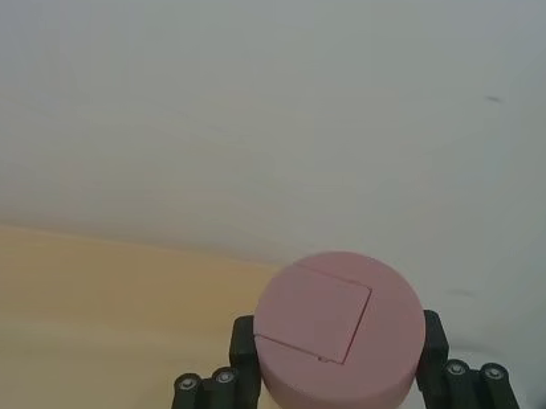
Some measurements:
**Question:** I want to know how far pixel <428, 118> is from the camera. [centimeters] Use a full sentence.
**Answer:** From the viewpoint of this photo, pixel <428, 118> is 35 centimeters away.

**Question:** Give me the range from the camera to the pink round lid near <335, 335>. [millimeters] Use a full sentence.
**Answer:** The distance from the camera to the pink round lid near <335, 335> is 151 millimeters.

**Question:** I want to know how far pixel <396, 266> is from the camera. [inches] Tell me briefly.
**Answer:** The depth of pixel <396, 266> is 16 inches.

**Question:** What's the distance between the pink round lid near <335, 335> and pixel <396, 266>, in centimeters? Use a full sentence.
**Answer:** The distance from the pink round lid near <335, 335> to pixel <396, 266> is 28 centimeters.

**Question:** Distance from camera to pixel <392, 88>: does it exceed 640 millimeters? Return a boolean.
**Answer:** False

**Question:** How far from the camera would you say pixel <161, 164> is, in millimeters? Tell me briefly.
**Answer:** From the lens, pixel <161, 164> is about 359 millimeters away.

